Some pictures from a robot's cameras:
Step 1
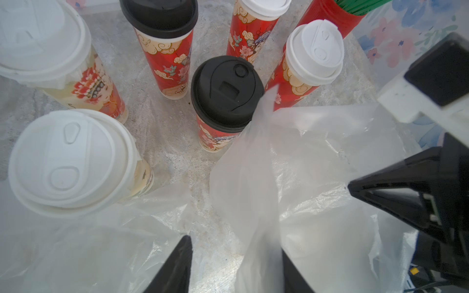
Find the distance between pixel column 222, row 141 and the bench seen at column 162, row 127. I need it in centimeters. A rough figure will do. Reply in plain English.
Roughly 15 centimetres in a straight line.
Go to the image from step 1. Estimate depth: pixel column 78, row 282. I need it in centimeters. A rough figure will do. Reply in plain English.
Roughly 25 centimetres.
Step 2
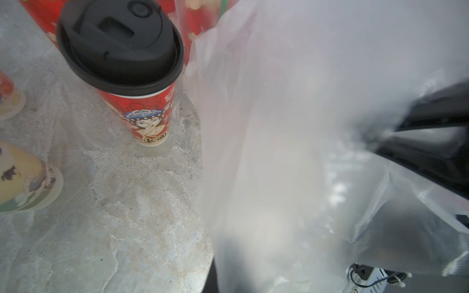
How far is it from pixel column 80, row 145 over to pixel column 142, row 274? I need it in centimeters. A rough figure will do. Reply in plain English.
Estimated: 20 centimetres.
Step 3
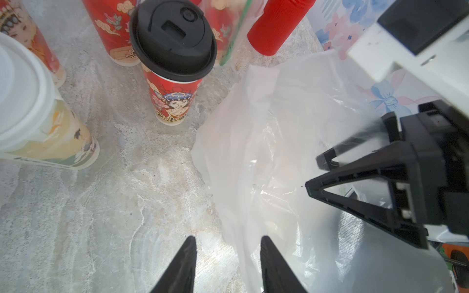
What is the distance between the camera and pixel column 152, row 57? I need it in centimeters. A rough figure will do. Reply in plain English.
16 centimetres or so.
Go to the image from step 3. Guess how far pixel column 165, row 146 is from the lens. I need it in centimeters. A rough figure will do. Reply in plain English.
31 centimetres.
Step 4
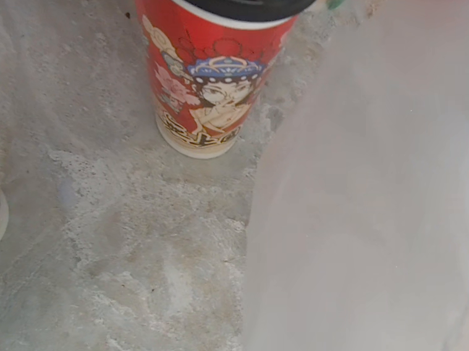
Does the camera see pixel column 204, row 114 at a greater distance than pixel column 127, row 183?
no
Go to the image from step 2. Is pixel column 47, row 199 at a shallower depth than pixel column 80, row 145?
yes
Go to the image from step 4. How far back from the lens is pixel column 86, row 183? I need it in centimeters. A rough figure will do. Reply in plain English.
Estimated at 31 centimetres.
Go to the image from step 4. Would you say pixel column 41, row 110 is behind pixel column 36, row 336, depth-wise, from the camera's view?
yes
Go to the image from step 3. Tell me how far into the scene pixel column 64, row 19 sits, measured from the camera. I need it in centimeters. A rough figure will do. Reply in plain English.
Somewhere near 29 centimetres.
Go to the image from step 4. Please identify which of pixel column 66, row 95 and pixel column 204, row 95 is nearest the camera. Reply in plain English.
The nearer one is pixel column 204, row 95.
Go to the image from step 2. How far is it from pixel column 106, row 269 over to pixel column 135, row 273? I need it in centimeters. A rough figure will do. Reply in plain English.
Somewhere around 4 centimetres.
